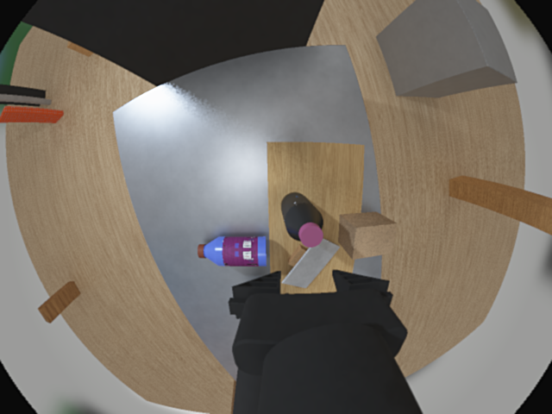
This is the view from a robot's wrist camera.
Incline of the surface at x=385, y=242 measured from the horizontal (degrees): 0
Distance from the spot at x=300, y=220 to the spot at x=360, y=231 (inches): 5.4
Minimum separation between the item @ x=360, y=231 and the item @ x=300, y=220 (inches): 2.8
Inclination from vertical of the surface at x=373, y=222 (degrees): 1
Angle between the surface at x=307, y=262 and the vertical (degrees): 69
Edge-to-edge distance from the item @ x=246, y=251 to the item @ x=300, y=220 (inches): 2.1
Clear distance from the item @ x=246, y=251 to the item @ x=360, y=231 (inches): 6.4
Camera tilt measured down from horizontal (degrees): 75
